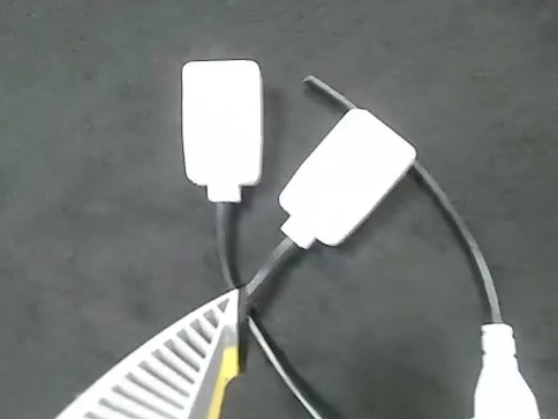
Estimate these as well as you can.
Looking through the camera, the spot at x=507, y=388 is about 18.1 centimetres away.
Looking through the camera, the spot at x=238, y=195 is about 21.2 centimetres away.
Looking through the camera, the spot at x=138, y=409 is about 9.1 centimetres away.
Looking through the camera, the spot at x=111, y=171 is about 23.2 centimetres away.
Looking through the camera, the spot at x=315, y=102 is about 22.8 centimetres away.
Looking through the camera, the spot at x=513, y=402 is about 17.8 centimetres away.
